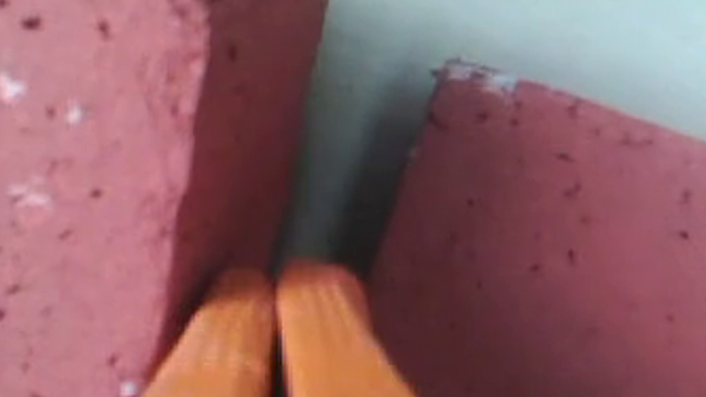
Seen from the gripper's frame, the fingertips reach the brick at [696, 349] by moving 6 cm to the right, 1 cm down and 2 cm forward.
